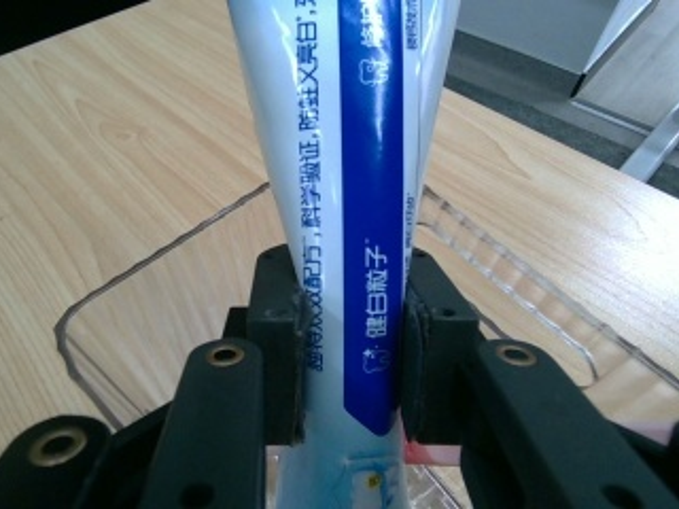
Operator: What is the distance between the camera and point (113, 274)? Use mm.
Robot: 231 mm
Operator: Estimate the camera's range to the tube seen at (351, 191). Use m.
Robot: 0.08 m
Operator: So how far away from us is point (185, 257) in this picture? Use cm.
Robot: 24 cm
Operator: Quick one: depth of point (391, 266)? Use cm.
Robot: 8 cm
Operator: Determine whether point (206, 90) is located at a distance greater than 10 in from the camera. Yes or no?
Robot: yes
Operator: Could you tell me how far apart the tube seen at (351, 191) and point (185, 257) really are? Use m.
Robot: 0.19 m
